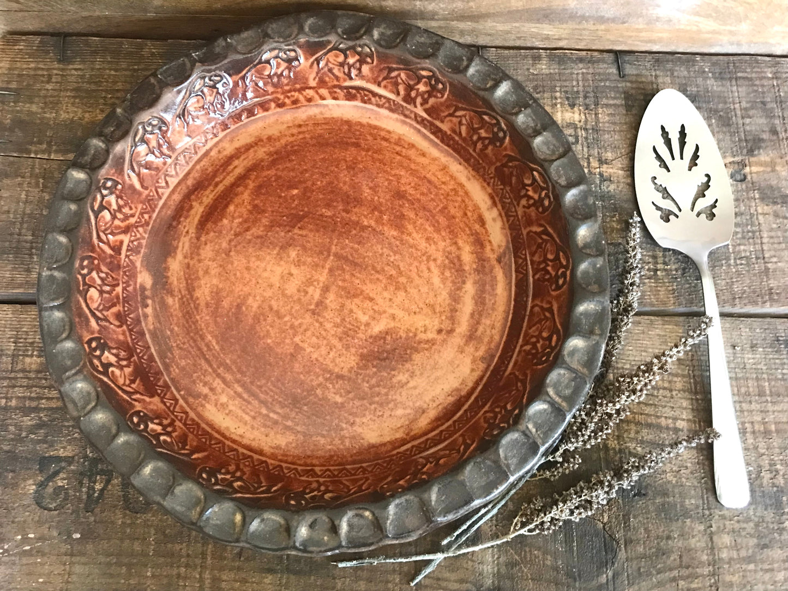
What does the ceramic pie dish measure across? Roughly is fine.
31 cm.

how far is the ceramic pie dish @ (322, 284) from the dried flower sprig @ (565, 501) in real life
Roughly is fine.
17 cm.

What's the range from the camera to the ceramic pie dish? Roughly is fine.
42 cm.

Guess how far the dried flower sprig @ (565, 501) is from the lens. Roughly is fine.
40 cm.

